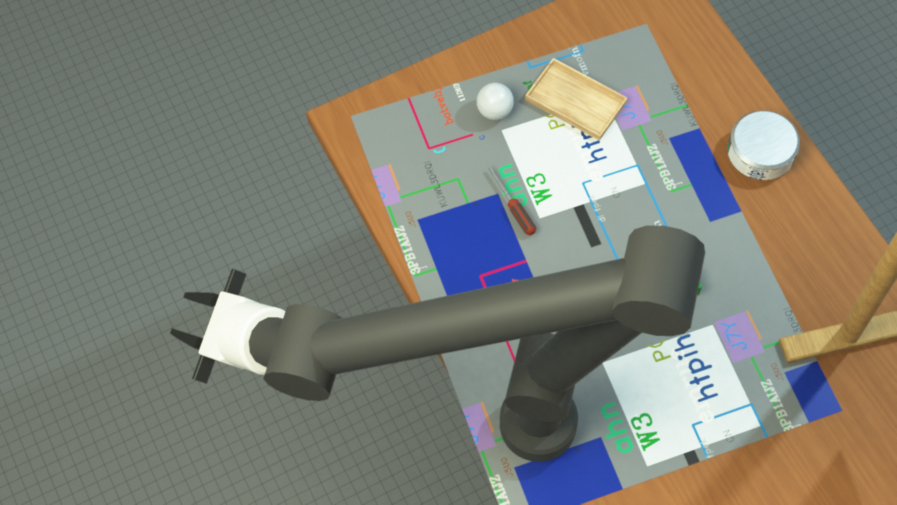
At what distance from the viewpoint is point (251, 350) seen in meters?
1.44

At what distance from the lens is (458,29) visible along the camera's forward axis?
280.0 cm

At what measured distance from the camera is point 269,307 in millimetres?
1452

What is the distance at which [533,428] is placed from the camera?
1.58m

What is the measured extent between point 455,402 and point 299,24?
849 mm

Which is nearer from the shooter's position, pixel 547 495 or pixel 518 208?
pixel 547 495

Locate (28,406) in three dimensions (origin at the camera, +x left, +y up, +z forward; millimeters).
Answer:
(730, -267, 2472)

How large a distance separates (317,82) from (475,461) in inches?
32.22

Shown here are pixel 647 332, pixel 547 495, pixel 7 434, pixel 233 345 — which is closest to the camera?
pixel 647 332

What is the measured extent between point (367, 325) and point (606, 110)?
609mm

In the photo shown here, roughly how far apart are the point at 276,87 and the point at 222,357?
1339 mm

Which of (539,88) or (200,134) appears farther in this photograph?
(200,134)

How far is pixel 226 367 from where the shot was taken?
2.50 metres

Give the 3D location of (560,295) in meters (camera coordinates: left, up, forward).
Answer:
(-0.098, -0.038, 1.246)

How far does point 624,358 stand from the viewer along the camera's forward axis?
1.68 metres

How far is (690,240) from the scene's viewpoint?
1217 millimetres

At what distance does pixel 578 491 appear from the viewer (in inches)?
63.24
